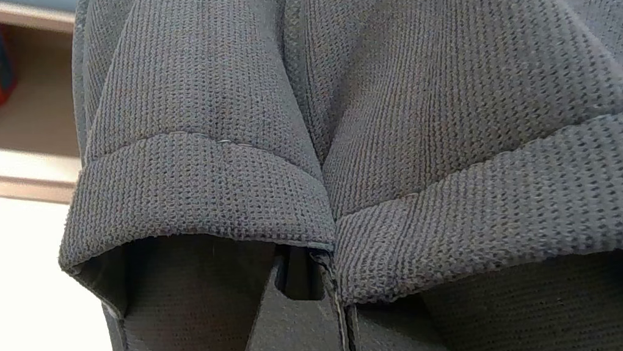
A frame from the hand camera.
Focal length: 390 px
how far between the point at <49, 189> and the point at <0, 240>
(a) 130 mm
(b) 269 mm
(a)
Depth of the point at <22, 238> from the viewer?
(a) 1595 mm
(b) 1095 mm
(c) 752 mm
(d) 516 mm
(c)
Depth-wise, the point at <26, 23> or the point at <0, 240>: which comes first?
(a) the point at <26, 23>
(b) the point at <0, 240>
(a)
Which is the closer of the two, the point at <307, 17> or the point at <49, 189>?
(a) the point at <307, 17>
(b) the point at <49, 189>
(a)
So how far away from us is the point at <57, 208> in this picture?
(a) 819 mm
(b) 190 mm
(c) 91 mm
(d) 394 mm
(a)
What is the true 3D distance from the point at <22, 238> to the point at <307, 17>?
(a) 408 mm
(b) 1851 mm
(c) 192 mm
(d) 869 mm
(d)
